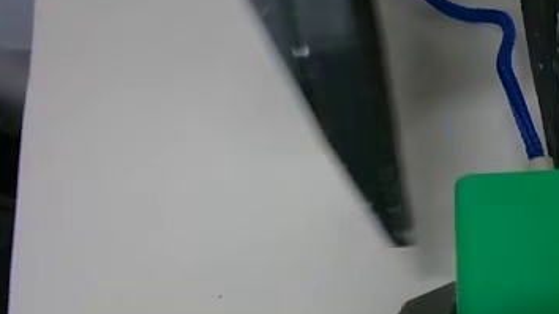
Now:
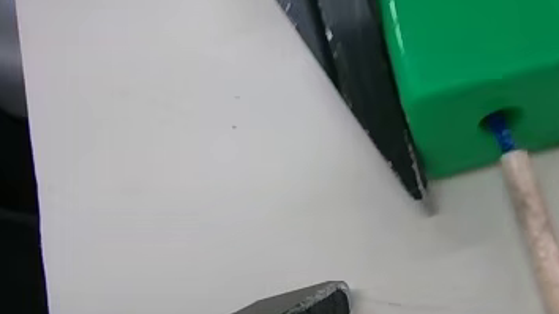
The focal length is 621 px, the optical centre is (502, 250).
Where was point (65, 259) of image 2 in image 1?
out of view
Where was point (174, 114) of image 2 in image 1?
[162, 269]
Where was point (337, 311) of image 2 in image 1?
on the gripper
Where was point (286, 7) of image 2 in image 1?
moved
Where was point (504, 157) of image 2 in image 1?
moved
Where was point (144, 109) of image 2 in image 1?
[132, 259]
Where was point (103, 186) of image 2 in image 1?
out of view
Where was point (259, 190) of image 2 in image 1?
out of view
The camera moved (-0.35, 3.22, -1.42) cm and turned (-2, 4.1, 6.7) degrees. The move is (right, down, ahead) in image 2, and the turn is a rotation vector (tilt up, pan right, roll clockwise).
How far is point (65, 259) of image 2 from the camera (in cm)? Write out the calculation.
Same point in image 1: out of view, so can't triangulate
Estimated depth ≈ 10.6 cm
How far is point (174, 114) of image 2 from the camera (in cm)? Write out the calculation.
Same point in image 1: (162, 269)
Lens distortion: small
Without the rotation = (162, 269) rotated by (2, -4.1, -6.7) degrees = (106, 292)
Shift in y = 292 - 114 = 178 px
Pixels from centre = 292 - 250 = 42 px
Depth = (focal length * move down - pixels from centre * move ahead) / shift = (621 * 3.22 - 42 * (-1.42)) / 178 = (1999.62 - (-59.64)) / 178 = 2059.26 / 178 = 11.6 cm
